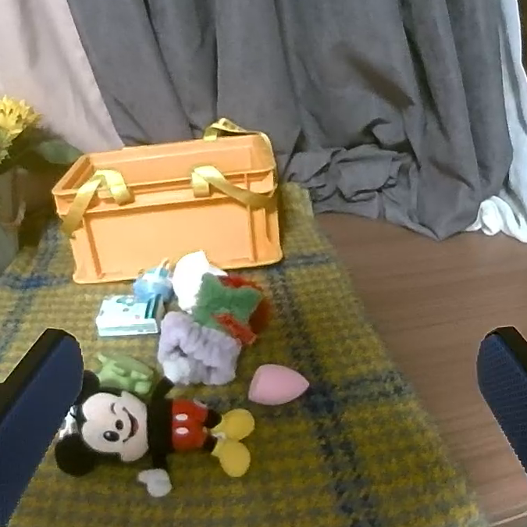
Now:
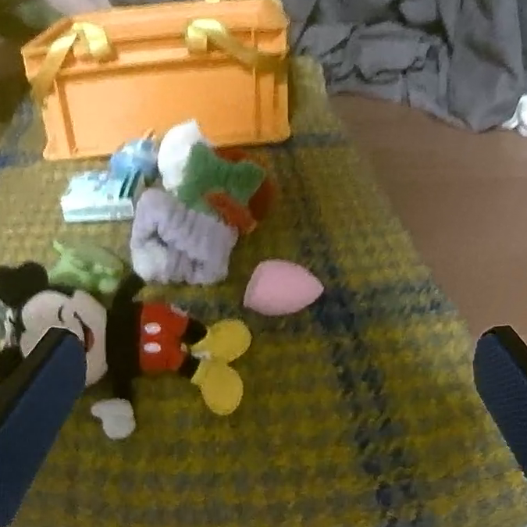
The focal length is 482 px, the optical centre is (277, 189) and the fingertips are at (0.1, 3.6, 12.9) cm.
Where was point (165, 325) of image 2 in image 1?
[190, 415]
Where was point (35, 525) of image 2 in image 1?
out of view
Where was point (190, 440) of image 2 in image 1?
[213, 495]
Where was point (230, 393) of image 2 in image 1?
[241, 461]
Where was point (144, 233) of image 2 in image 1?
[169, 347]
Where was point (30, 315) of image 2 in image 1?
[89, 409]
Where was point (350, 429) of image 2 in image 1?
[330, 482]
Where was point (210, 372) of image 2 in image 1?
[225, 447]
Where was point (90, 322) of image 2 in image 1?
[135, 414]
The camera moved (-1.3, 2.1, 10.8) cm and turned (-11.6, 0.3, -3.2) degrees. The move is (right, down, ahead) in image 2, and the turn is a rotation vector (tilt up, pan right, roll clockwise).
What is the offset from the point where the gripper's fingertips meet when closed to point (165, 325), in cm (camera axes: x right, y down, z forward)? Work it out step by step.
Same point in image 1: (190, 415)
Lens distortion: too large to triangulate
Depth ≈ 26.8 cm
Right of the camera ≈ -6.6 cm
Down from the camera ≈ 8.0 cm
From the fingertips = (right, down, depth) − fingertips = (-6.6, 8.0, 26.8) − (0.1, 3.6, 12.9) = (-6.7, 4.4, 13.9) cm
Would closing now pinch that exact spot? no
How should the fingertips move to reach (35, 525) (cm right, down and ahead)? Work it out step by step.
Same point in image 1: out of view, so can't triangulate
Depth ≈ 18.6 cm
Right of the camera ≈ -12.9 cm
Down from the camera ≈ 18.0 cm
From the fingertips = (right, down, depth) − fingertips = (-12.9, 18.0, 18.6) − (0.1, 3.6, 12.9) = (-13.0, 14.4, 5.7) cm
Would closing now pinch that exact spot? no
